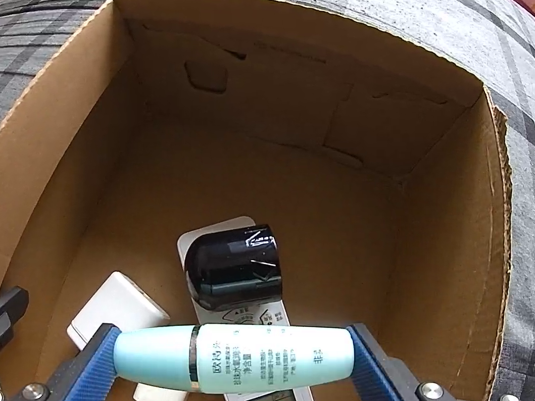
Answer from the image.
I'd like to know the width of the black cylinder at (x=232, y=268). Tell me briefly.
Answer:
Somewhere near 4.2 centimeters.
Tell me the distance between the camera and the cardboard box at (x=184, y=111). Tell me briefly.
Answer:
I'd estimate 21.8 centimeters.
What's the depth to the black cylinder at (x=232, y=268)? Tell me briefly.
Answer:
Roughly 13.6 centimeters.
